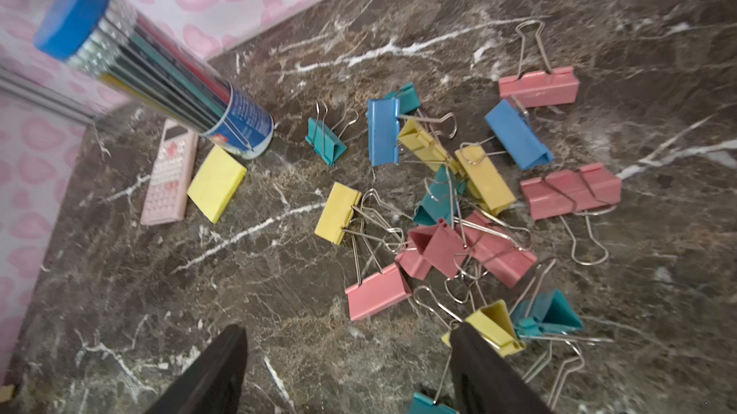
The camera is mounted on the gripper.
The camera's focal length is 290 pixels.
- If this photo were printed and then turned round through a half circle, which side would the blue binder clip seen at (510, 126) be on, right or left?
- left
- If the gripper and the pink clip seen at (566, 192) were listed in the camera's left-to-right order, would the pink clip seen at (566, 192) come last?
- yes
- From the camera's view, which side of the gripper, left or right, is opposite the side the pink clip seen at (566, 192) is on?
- left
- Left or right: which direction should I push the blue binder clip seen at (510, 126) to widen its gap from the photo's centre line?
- right
